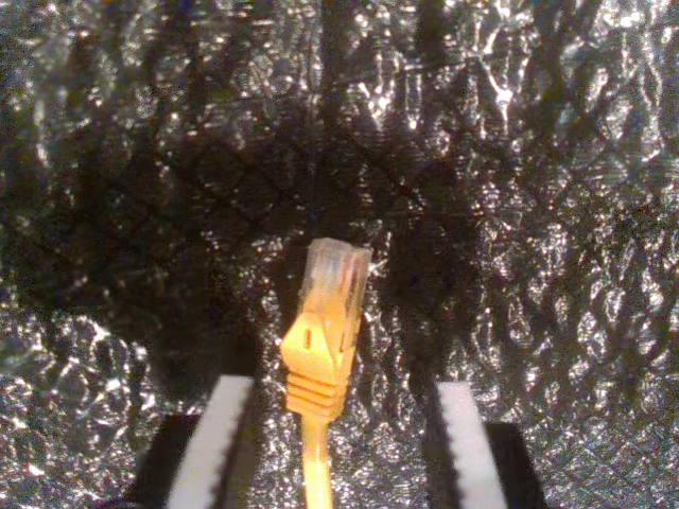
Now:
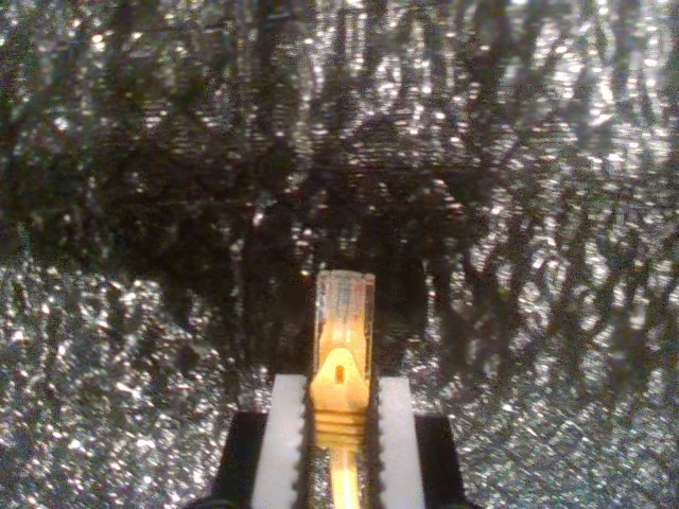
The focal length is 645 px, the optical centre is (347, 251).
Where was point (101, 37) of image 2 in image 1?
[178, 112]
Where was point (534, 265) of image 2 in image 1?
[591, 296]
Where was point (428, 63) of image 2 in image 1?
[482, 113]
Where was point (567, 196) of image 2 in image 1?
[621, 229]
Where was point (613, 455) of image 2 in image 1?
[669, 471]
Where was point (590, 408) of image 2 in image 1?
[648, 428]
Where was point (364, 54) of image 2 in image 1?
[421, 109]
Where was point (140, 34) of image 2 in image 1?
[213, 106]
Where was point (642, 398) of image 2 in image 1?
out of view
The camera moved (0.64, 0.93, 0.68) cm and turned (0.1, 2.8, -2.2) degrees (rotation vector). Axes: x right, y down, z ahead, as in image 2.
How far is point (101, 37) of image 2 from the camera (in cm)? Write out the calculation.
Match in image 1: (178, 112)
Lens distortion: small
Corrected for the turn = (178, 112) rotated by (-0.1, -2.8, 2.2) degrees = (149, 104)
Shift in y = 104 - 37 = 67 px
Pixels from centre = 104 - 251 = -147 px
Depth = (focal length * move down - pixels from centre * move ahead) / shift = (645 * 0.93 - (-147) * 0.68) / 67 = (599.85 - (-99.96)) / 67 = 699.81 / 67 = 10.4 cm
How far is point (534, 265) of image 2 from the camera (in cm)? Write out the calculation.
Match in image 1: (591, 296)
Lens distortion: small
Corrected for the turn = (591, 296) rotated by (-0.1, -2.8, 2.2) degrees = (554, 305)
Shift in y = 305 - 265 = 40 px
Pixels from centre = 305 - 251 = 54 px
Depth = (focal length * move down - pixels from centre * move ahead) / shift = (645 * 0.93 - 54 * 0.68) / 40 = (599.85 - 36.72) / 40 = 563.13 / 40 = 14.1 cm
